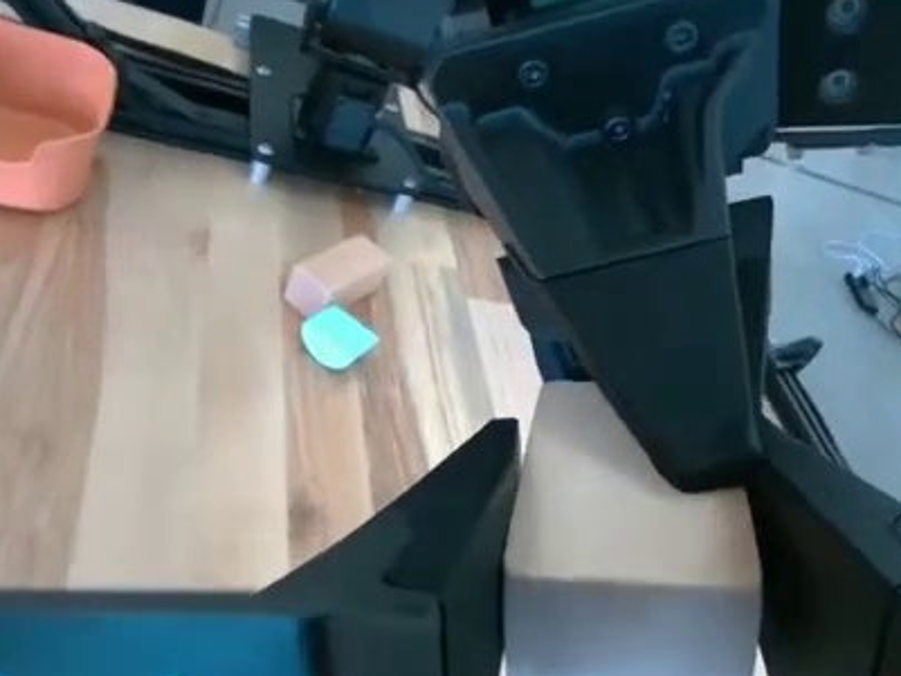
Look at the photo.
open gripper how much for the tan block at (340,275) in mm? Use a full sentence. The tan block at (340,275) measures 34 mm across.
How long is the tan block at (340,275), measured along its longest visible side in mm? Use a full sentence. In real life, the tan block at (340,275) is about 71 mm long.
